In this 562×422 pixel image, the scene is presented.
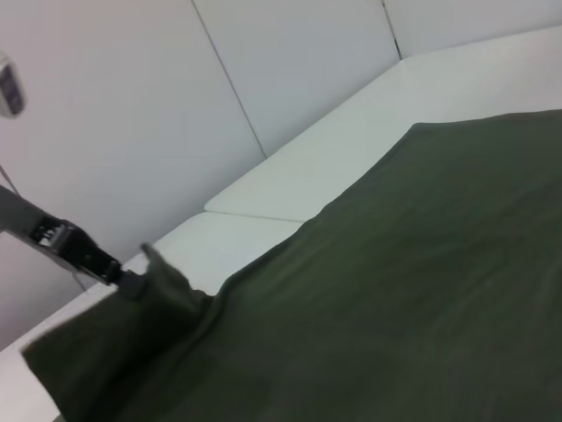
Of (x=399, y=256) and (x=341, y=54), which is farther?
(x=341, y=54)

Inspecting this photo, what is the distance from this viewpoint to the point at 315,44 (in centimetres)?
109.5

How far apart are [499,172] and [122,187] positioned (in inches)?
23.42

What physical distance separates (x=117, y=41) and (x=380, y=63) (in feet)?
1.83

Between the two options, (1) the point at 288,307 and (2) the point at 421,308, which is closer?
(2) the point at 421,308

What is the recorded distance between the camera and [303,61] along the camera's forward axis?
1088 mm

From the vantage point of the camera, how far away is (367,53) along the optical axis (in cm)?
116.3

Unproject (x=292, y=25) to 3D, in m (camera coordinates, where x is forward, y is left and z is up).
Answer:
(1.061, -0.023, 0.353)

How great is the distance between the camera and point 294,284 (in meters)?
0.58

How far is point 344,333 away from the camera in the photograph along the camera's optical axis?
1.553 feet

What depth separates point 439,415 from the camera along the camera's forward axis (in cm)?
35.9

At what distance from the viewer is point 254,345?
0.51 m

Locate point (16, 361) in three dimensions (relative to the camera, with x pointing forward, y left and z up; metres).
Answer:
(0.712, 0.336, -0.191)

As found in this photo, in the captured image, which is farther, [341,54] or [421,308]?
[341,54]

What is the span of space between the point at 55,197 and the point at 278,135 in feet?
1.40

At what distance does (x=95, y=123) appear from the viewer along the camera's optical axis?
2.914 feet

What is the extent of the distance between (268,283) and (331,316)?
11.9cm

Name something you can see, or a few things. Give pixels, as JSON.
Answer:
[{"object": "cloth", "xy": [163, 279]}]
